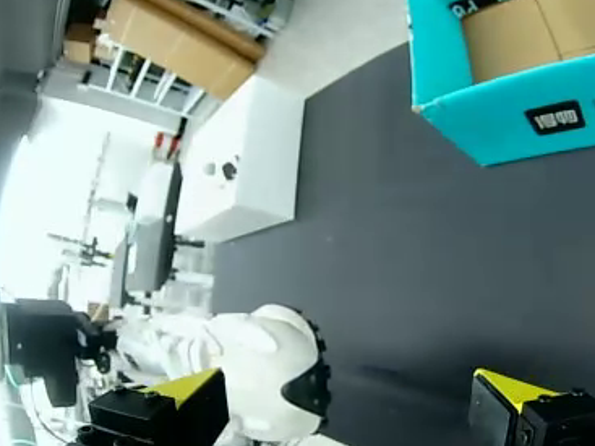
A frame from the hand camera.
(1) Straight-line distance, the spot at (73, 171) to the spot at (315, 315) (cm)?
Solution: 496.3 cm
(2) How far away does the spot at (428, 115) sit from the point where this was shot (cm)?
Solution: 31.0 cm
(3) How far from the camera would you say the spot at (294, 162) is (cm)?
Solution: 73.3 cm
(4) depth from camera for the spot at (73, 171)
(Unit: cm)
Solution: 417.6 cm
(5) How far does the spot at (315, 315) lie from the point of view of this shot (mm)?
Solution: 594 mm
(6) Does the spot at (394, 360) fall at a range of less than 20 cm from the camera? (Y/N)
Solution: N
